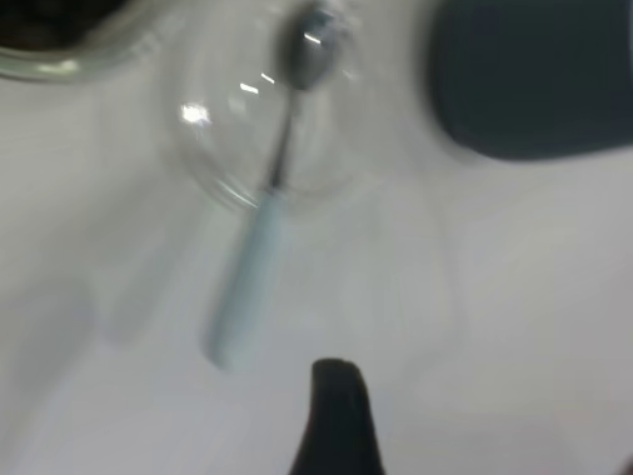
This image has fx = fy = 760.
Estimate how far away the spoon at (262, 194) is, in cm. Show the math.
Real size ≈ 14.8 cm
Edges: (212, 361), (322, 1)
Apparent size = sqrt((322 - 212)^2 + (361 - 1)^2) = 376 px
Depth = focal length * real size / apparent size = 760 * 14.8 / 376 = 29.9 cm
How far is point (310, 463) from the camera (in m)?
0.095
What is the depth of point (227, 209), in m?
0.279
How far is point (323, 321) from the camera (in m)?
0.314
